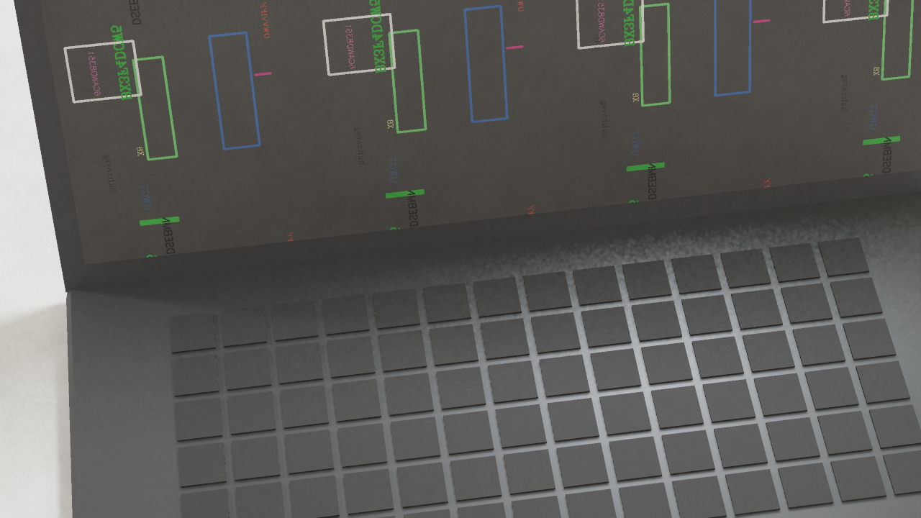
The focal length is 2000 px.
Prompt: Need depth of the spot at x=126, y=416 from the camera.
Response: around 0.721 metres

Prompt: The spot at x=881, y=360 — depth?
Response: around 0.734 metres

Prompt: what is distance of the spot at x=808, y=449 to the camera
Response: around 0.711 metres

